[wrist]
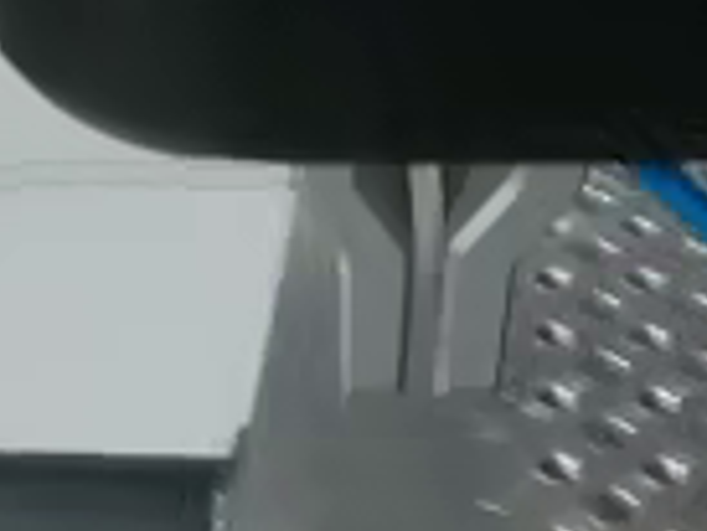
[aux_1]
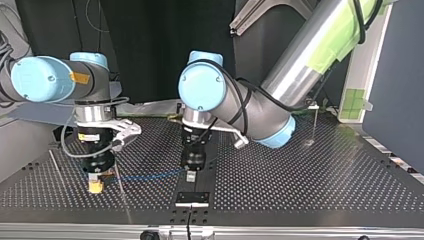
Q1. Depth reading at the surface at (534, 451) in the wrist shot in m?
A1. 0.31

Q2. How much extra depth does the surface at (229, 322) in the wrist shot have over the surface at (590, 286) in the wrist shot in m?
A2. 1.06

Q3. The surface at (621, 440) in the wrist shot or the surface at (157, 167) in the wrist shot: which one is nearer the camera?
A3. surface at (621, 440) in the wrist shot

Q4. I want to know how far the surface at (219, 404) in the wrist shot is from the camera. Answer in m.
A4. 1.32

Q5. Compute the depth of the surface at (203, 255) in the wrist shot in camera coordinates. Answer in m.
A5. 1.50

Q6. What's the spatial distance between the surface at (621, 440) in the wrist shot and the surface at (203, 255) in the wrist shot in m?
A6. 1.20

